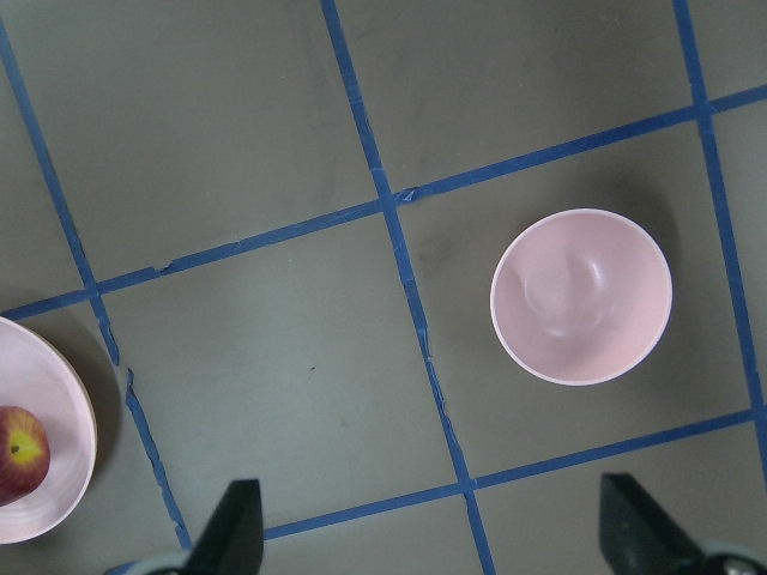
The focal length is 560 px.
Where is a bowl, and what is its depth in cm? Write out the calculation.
Position in the image: (581, 282)
Edge pixels: (581, 209), (581, 385)
Size in pixels = 385 - 209 = 176 px
Actual size ~ 11.9 cm
Distance from the camera = focal length * actual size / size in pixels = 560 * 11.9 / 176 = 37.9 cm
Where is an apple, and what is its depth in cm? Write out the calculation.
Position in the image: (25, 452)
Edge pixels: (25, 409), (25, 495)
Size in pixels = 495 - 409 = 86 px
Actual size ~ 6.4 cm
Distance from the camera = focal length * actual size / size in pixels = 560 * 6.4 / 86 = 41.7 cm
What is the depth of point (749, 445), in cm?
43.7
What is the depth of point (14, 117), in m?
0.415
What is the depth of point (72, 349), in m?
0.444
